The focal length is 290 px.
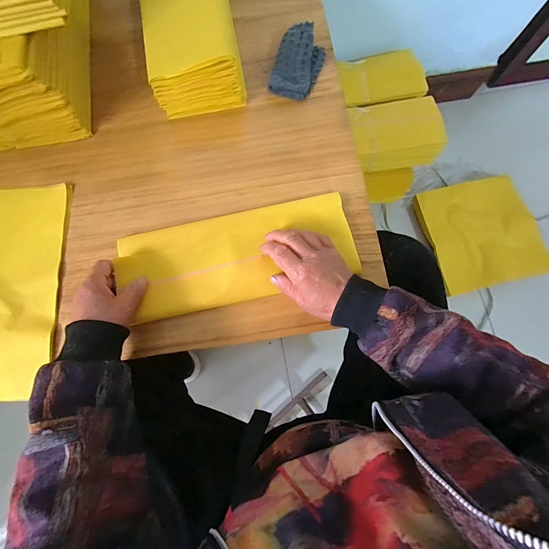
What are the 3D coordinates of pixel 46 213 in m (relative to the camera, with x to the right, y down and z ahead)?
(-0.329, -0.088, 0.401)

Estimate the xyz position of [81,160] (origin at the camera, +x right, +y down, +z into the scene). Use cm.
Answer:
(-30.2, -17.8, 43.5)

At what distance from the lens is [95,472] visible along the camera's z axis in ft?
0.805

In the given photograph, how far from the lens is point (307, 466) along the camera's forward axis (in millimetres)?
282

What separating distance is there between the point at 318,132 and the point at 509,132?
3.760 feet

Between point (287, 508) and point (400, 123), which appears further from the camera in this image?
point (400, 123)

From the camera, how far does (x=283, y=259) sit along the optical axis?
0.338 metres

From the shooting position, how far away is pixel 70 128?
0.416 m

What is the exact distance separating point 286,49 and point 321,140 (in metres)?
0.147

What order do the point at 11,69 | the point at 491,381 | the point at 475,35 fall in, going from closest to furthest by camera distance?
the point at 491,381 < the point at 11,69 < the point at 475,35

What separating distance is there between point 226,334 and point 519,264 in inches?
34.05

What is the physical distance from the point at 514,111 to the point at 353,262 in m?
1.200

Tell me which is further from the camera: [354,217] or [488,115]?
[488,115]

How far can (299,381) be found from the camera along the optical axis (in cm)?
80.2

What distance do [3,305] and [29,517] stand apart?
0.284 m

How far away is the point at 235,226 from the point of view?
1.330 ft

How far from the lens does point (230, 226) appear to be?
1.331 feet

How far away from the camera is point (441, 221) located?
83.7 centimetres

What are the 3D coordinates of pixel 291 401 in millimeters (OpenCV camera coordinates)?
(45, 346, 779)

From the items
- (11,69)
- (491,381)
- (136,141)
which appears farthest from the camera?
(136,141)

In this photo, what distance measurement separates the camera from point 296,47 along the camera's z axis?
1.419ft

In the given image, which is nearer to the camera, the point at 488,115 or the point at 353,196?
the point at 353,196

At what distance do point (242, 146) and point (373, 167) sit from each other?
15.02 inches
